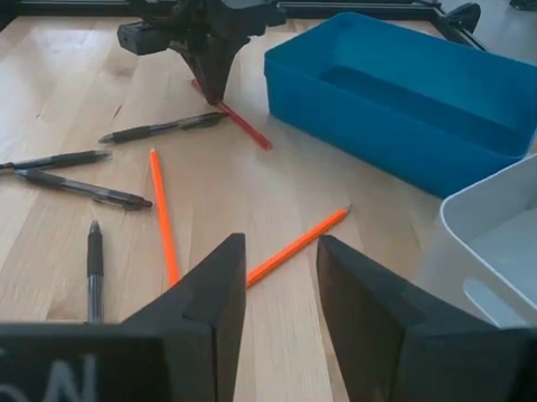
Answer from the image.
A vertical line starts at the photo's centre and slides sideways. To cross the blue tray at (424, 104) before reaching a side edge, which way should it slide, left or right?
[A] left
[B] right
-> [B]
The blue tray at (424, 104) sits toward which compass direction, east or west, if this photo was taken with the camera level and looking south?
[A] east
[B] west
-> [B]
